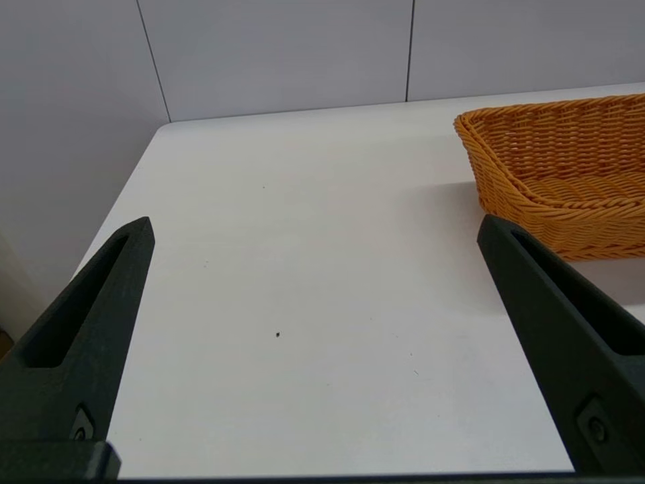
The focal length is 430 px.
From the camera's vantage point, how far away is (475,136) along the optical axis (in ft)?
1.417

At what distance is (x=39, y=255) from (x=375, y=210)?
2.498ft

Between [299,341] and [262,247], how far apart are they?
13.0cm

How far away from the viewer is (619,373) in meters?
0.074

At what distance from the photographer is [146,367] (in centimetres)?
34.3

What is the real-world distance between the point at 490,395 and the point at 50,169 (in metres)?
0.786

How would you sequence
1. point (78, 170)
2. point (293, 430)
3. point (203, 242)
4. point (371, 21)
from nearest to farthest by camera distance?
1. point (293, 430)
2. point (203, 242)
3. point (371, 21)
4. point (78, 170)

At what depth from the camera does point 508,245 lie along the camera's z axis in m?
0.110

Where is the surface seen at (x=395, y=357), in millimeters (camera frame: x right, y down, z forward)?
(57, 91, 346)

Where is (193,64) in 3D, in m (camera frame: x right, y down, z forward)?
(-0.199, -0.274, 0.658)

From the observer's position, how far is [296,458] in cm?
28.5

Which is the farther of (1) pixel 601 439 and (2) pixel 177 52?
(2) pixel 177 52

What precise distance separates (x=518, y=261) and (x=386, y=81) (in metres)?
0.648

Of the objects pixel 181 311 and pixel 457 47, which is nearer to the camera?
pixel 181 311

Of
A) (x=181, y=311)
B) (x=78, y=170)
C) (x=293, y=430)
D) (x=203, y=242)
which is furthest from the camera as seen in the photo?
(x=78, y=170)

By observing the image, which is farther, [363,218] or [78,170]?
[78,170]

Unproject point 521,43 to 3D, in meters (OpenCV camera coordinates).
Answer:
(0.298, -0.300, 0.678)

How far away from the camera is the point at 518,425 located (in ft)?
0.988

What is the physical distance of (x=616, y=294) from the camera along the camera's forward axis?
388 millimetres

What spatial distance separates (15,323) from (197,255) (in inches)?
34.74

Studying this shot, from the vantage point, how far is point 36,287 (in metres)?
0.936

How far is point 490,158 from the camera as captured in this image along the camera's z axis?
401 mm

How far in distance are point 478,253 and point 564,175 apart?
0.165 metres
